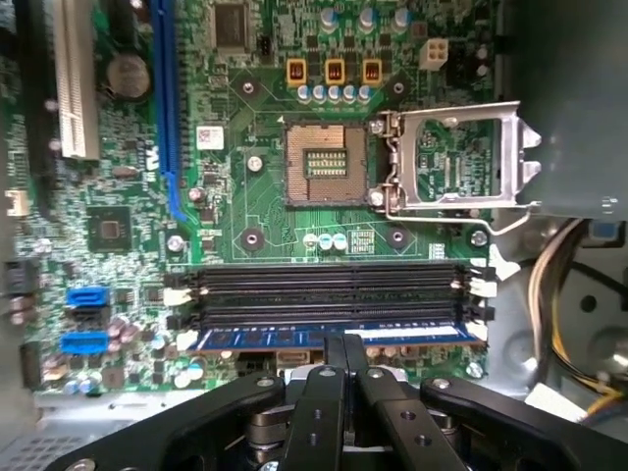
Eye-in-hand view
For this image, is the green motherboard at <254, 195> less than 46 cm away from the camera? yes
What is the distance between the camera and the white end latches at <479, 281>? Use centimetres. ~19.2 cm
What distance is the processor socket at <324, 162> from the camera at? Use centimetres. ~19.6 cm
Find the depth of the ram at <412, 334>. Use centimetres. ~18.4 cm
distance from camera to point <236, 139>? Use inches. ~7.7 in
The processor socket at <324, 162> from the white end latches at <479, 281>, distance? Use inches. ~3.8 in
